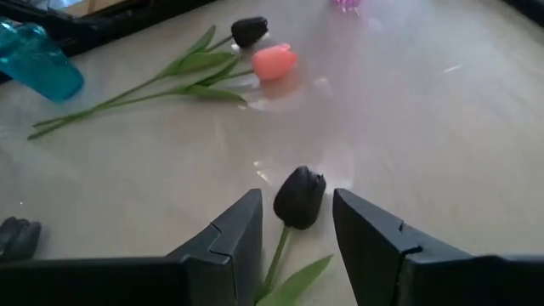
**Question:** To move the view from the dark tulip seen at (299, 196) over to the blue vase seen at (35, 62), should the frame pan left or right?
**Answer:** left

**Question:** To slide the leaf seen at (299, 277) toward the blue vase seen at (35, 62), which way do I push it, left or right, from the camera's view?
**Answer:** left

